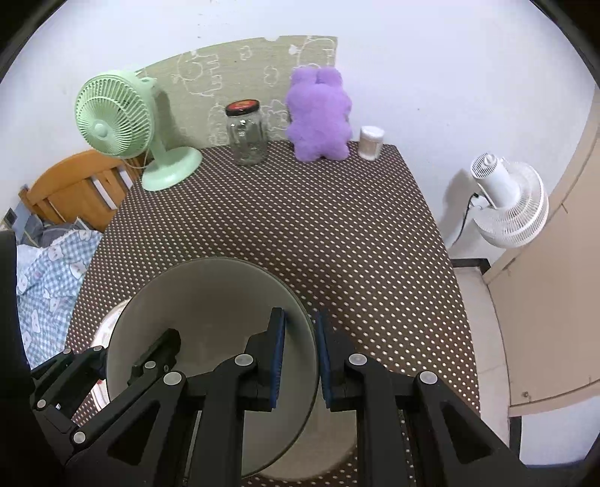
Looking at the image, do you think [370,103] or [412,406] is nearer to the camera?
[412,406]

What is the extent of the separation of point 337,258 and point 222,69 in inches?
19.15

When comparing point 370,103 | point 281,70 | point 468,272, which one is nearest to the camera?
point 281,70

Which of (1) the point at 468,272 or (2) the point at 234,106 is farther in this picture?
(1) the point at 468,272

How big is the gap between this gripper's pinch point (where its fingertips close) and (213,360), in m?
0.07

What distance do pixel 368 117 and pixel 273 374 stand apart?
59.6 centimetres

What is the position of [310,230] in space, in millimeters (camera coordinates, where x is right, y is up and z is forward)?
(20, 42, 367)

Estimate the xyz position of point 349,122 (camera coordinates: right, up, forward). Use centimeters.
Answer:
(12.9, 33.7, 50.0)

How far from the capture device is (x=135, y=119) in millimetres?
274

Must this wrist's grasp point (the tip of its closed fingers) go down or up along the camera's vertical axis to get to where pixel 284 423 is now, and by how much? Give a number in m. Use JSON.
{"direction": "down", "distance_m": 0.040}

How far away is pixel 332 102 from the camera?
0.39 m

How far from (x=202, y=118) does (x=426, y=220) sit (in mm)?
570

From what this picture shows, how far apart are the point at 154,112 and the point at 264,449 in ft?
1.56

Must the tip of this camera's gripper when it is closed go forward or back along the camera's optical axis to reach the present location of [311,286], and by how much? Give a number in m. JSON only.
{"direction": "forward", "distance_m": 0.183}

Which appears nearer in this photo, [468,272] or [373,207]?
[373,207]

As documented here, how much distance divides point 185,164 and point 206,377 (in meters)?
0.54

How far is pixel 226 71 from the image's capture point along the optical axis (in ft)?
1.25

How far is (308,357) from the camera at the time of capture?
0.10 meters

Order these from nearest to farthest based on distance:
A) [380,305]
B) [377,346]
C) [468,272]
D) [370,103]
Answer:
[377,346] → [380,305] → [370,103] → [468,272]

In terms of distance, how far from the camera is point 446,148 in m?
0.52

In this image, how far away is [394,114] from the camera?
468 millimetres

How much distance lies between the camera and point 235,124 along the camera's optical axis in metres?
0.39

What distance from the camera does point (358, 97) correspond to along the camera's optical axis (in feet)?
1.45

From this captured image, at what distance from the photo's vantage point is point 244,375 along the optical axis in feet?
0.23

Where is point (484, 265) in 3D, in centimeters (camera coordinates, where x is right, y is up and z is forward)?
(111.9, -5.0, 105.2)

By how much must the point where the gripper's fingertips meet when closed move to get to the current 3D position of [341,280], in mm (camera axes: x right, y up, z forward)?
(59, 4, 187)

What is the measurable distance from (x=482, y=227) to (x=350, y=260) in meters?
0.50
